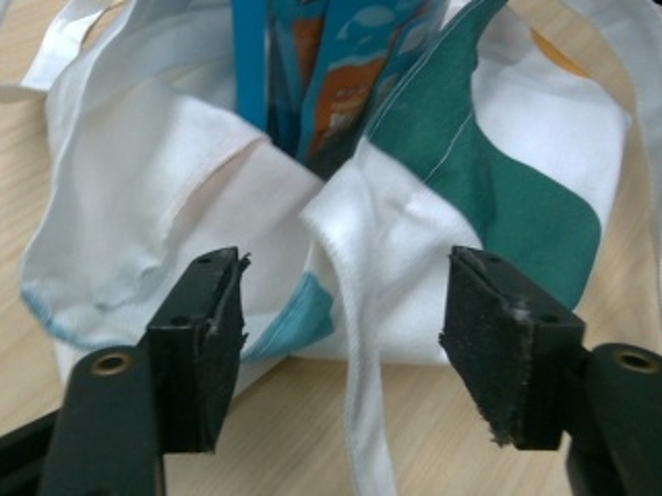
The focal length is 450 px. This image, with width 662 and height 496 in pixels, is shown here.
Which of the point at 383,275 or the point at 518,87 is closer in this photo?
the point at 383,275

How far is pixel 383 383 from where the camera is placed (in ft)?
0.607

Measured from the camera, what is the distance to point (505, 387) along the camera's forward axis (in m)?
0.078

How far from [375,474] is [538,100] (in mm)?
196

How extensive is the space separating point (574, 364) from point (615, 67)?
0.392 meters

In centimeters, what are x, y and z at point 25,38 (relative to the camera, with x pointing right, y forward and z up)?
(-20.6, 29.2, 14.2)

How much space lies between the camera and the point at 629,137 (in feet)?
1.023

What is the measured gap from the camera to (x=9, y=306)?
0.181 metres

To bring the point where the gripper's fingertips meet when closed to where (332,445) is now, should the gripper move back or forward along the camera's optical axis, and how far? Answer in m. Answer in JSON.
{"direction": "forward", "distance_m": 0.054}

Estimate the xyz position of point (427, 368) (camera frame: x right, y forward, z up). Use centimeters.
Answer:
(4.0, 19.1, -5.1)

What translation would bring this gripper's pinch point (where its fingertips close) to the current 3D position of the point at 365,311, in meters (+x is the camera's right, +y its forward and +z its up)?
(0.005, 0.013, -0.010)

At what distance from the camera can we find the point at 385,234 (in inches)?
5.41

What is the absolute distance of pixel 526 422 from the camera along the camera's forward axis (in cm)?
7.5

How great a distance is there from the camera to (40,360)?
17.0 cm

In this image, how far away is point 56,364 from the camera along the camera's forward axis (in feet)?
0.557

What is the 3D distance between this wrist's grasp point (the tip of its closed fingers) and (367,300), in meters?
0.017

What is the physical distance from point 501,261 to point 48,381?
167mm

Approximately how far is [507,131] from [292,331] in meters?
0.163

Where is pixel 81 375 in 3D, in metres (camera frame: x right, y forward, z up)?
(-0.036, 0.063, -0.019)

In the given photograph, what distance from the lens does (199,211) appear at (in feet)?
0.495

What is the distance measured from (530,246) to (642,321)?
0.255 feet

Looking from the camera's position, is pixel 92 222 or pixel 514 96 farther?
pixel 514 96

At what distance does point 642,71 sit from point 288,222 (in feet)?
0.674

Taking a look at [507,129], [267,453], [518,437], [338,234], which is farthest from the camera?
[507,129]

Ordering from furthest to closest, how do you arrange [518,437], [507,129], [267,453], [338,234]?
[507,129], [267,453], [338,234], [518,437]

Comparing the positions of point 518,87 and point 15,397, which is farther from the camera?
point 518,87

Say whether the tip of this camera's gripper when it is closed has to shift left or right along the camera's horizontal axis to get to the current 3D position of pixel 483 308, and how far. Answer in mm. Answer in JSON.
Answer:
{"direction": "right", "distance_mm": 24}
